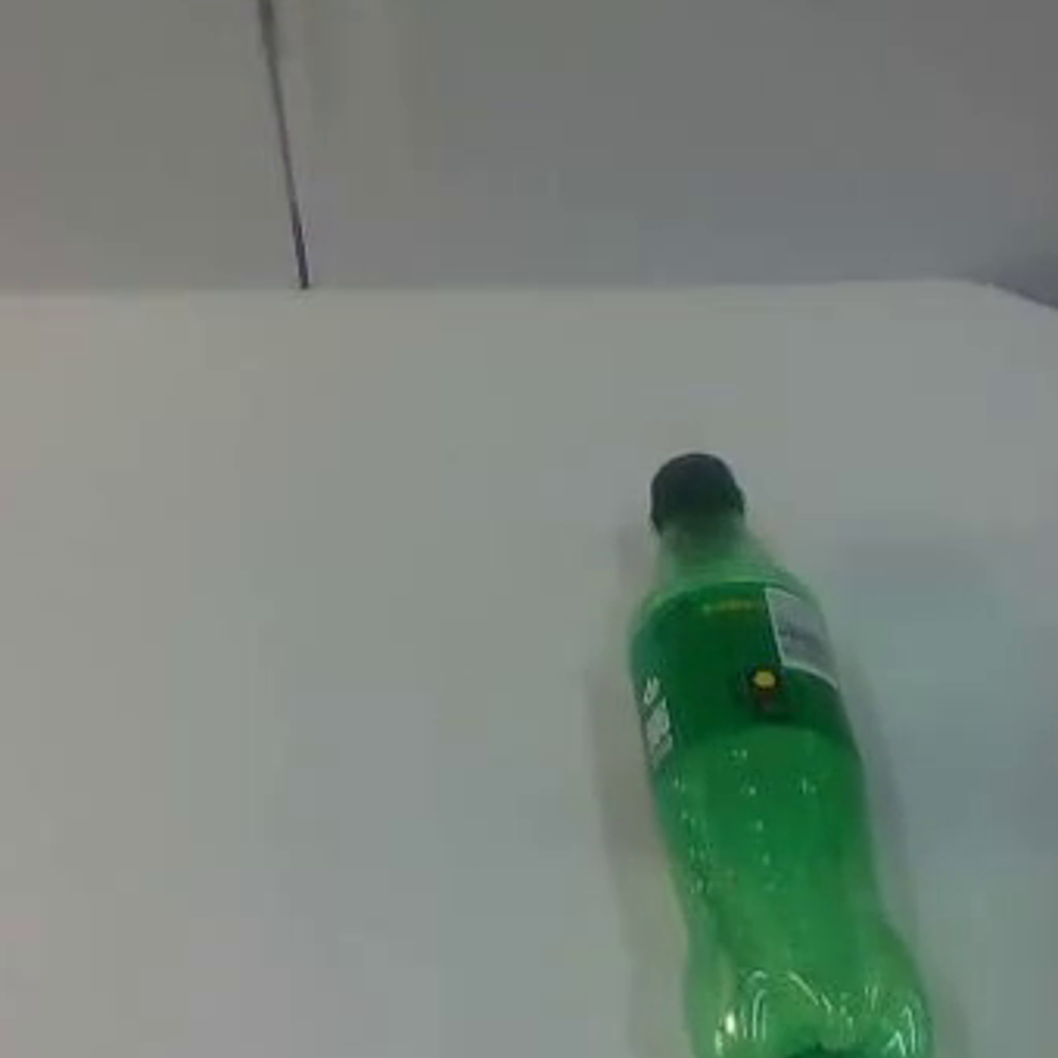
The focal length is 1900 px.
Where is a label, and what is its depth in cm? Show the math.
Position in the image: (729, 658)
Endpoints: (633, 684), (833, 659)
Span in the image = √((833 - 633)² + (684 - 659)²) = 202 px
Actual span ≈ 5.8 cm
Depth = focal length × actual span / span in the image = 1900 × 5.8 / 202 = 54.6 cm
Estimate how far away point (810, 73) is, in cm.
70.0
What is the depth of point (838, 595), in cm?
63.6
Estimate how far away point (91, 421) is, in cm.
70.2
